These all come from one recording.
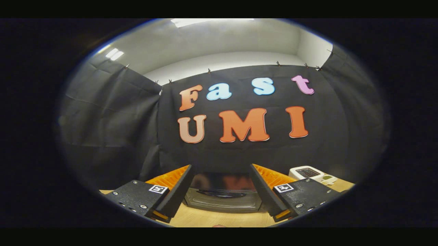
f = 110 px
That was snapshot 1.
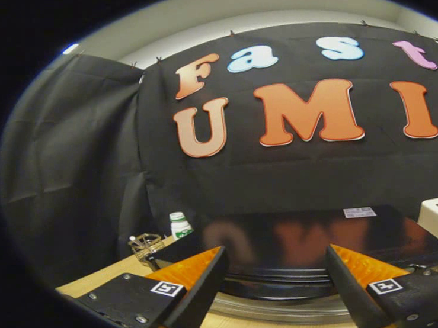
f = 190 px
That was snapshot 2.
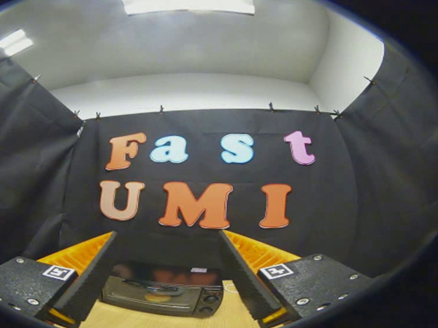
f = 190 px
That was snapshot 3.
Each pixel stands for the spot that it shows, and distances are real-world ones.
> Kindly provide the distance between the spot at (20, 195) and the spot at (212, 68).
272.3cm.
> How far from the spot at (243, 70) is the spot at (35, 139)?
267.3cm.
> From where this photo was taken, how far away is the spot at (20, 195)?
59.2cm.
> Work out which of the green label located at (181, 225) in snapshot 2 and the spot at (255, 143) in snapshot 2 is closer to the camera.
The green label located at (181, 225) in snapshot 2.
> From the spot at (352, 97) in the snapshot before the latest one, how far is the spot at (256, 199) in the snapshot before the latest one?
60.4cm.
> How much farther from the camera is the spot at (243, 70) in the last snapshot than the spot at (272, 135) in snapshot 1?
169.1cm.
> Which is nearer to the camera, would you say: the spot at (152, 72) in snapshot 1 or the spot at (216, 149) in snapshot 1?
The spot at (216, 149) in snapshot 1.
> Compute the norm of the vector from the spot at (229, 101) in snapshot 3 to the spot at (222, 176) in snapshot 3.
157.6cm.
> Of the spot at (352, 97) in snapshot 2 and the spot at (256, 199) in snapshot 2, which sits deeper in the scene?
The spot at (256, 199) in snapshot 2.
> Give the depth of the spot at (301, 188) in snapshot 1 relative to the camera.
6.8cm.
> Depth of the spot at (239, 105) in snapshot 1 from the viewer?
91.7cm.
